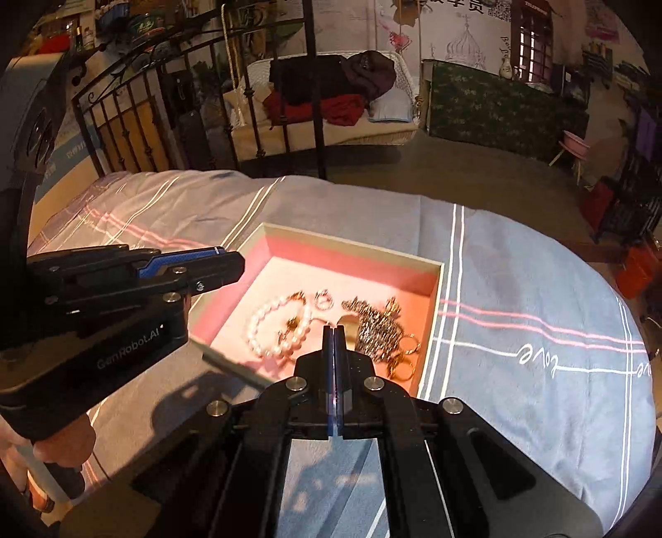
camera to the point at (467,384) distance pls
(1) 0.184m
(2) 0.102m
(1)
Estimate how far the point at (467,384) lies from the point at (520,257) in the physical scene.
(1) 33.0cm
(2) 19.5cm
(2)
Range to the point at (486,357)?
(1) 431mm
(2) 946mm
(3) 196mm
(3)
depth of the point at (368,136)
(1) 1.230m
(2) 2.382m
(1)
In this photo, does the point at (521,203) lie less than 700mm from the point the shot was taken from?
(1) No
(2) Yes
(1)
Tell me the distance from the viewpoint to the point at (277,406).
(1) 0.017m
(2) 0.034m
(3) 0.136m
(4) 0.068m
(4)
